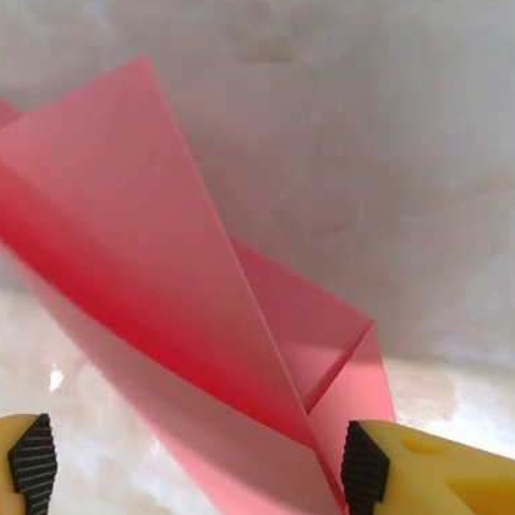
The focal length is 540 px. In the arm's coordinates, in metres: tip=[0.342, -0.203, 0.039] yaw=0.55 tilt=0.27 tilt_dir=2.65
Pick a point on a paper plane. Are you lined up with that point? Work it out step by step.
Paper plane: at (163, 257)
Going straight down, the gripper lands at: (214, 381)
Offset right in the image: about -0.010 m
Offset up in the image: about 0.027 m
Image right, in the arm's axes = (cos(yaw), sin(yaw)) = (cos(0.55), sin(0.55)) = (0.853, 0.523)
Image up, in the arm's axes = (-sin(yaw), cos(yaw)) = (-0.523, 0.853)
Move = offset right * image right + offset up * image up = -0.010 * (0.853, 0.523) + 0.027 * (-0.523, 0.853) = (-0.023, 0.018) m
Goal = tip + move = (0.342, -0.203) + (-0.023, 0.018) = (0.319, -0.185) m
Distance to move = sqrt((-0.023)^2 + 0.018^2) = 0.029 m
Lined up (within 0.02 m)? 0.029 >= 0.02, so no
